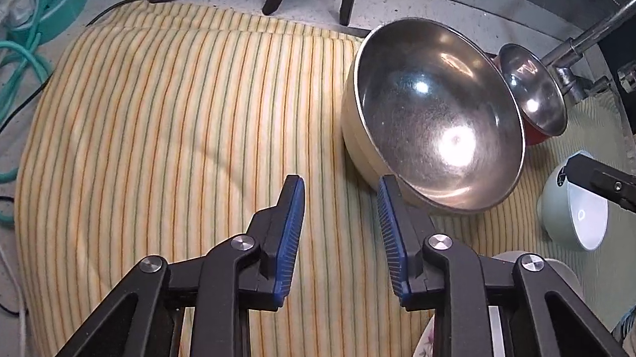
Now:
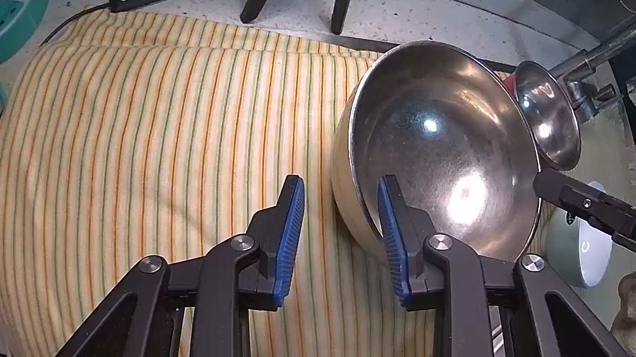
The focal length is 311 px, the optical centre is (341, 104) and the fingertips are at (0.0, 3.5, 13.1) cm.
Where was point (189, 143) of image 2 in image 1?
[222, 101]
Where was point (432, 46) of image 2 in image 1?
[420, 21]
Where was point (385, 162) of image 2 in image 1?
[386, 116]
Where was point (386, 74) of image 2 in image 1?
[381, 44]
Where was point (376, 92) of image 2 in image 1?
[374, 59]
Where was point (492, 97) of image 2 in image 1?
[476, 65]
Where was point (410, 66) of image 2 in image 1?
[401, 38]
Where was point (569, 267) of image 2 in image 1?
[565, 233]
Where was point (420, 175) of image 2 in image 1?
[415, 129]
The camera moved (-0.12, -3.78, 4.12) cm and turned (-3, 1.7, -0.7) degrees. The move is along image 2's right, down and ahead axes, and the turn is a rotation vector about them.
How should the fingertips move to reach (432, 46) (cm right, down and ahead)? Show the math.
In image 1: (420, 21)
Lens distortion: too large to triangulate
Estimated depth ≈ 18.0 cm
Right of the camera ≈ 5.5 cm
Down from the camera ≈ -3.5 cm
Offset = (right, down, depth) − fingertips = (5.5, -3.5, 18.0) − (0.0, 3.5, 13.1) = (5.5, -7.0, 4.9) cm
Would the fingertips close on that exact spot? no
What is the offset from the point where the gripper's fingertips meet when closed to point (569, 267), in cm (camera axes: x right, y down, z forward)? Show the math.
In image 1: (565, 233)
Lens distortion: too large to triangulate
Estimated depth ≈ 19.1 cm
Right of the camera ≈ 20.2 cm
Down from the camera ≈ 14.5 cm
Offset = (right, down, depth) − fingertips = (20.2, 14.5, 19.1) − (0.0, 3.5, 13.1) = (20.2, 11.0, 6.0) cm
Would the fingertips close on that exact spot? no
